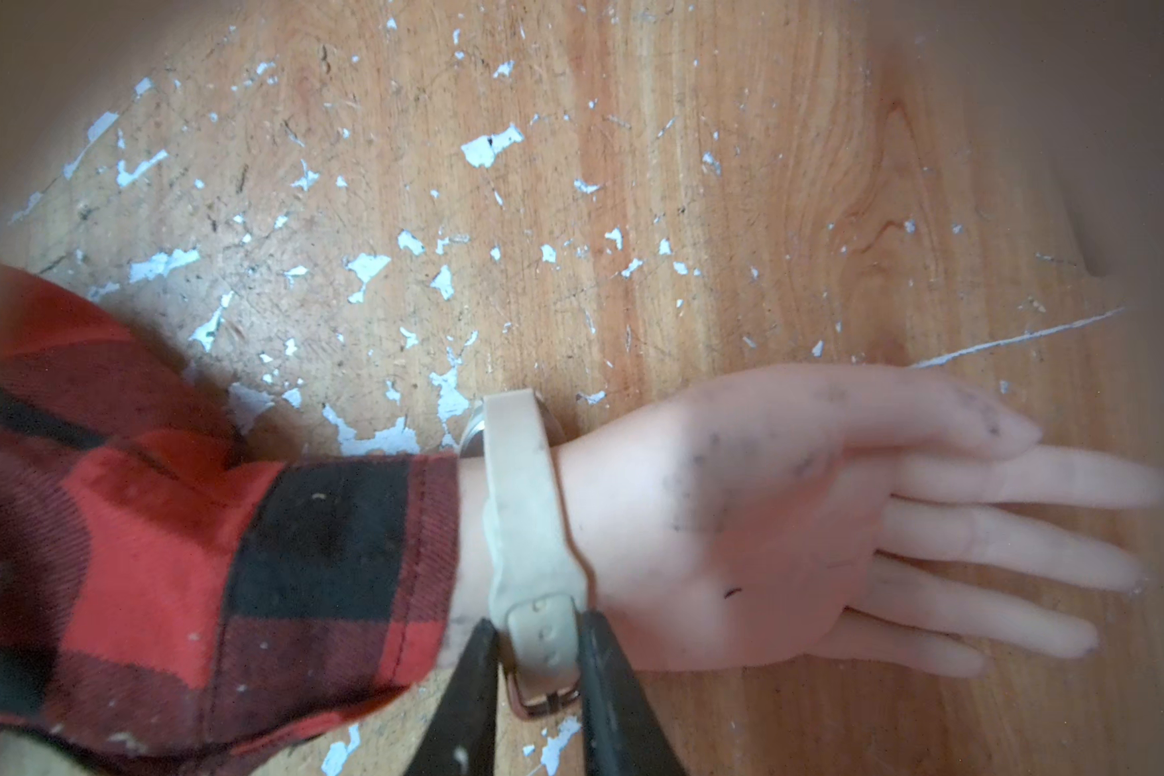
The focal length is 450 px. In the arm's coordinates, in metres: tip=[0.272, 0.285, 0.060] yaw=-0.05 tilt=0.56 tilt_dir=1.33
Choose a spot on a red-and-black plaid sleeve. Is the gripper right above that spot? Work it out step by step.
Red-and-black plaid sleeve: at (185, 603)
Spot straight below the gripper: (543, 642)
Offset right in the image ≈ -0.072 m
Offset up in the image ≈ 0.009 m
Image right, in the arm's axes = (cos(yaw), sin(yaw)) = (cos(-0.05), sin(-0.05)) = (0.999, -0.050)
Image up, in the arm's axes = (-sin(yaw), cos(yaw)) = (0.050, 0.999)
Move = offset right · image right + offset up · image up = -0.072 · (0.999, -0.050) + 0.009 · (0.050, 0.999) = (-0.071, 0.013) m
Target = tip + move = (0.272, 0.285) + (-0.071, 0.013) = (0.201, 0.298) m
Distance to move = √((-0.071)² + 0.013²) = 0.072 m
Lined up (within 0.02 m)? 0.072 ≥ 0.02, so no
